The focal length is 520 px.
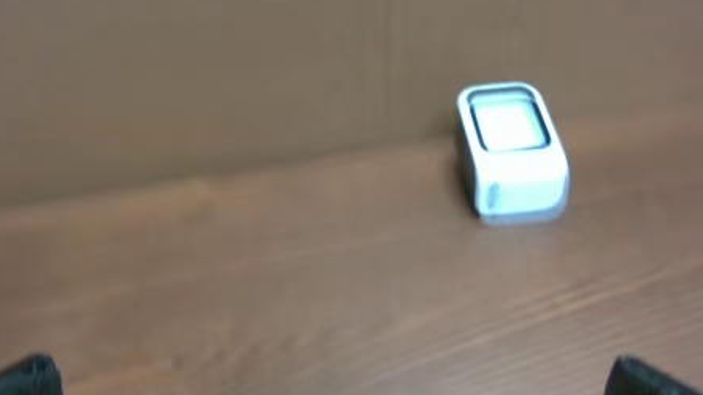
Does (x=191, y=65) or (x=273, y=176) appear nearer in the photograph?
(x=191, y=65)

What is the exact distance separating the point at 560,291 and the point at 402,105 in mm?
285

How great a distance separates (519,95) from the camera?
21.74 inches

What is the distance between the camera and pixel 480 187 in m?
0.518

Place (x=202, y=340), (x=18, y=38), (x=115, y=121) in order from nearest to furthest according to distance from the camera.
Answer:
1. (x=202, y=340)
2. (x=18, y=38)
3. (x=115, y=121)

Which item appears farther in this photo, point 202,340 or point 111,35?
point 111,35

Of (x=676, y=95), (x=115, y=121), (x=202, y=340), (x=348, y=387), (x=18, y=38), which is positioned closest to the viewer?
(x=348, y=387)

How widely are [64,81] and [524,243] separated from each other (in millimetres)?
507

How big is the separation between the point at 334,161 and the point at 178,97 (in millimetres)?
195

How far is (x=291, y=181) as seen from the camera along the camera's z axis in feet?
1.978

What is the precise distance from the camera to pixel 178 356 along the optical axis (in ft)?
1.401

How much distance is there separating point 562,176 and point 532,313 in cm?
14.7

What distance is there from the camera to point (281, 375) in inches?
16.14

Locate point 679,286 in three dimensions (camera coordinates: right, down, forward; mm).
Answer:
(286, 78, 460)

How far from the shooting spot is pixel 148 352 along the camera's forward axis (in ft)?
1.414

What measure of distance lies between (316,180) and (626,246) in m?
0.326

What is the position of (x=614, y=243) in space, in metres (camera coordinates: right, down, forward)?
(0.251, 0.044, 0.503)

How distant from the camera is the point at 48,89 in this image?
1.772 ft

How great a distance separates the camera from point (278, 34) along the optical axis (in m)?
0.550

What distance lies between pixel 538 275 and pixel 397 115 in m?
0.261

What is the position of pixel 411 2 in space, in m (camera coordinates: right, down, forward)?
(0.064, -0.209, 0.556)

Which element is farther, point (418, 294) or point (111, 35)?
point (111, 35)

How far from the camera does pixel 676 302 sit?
1.466 feet
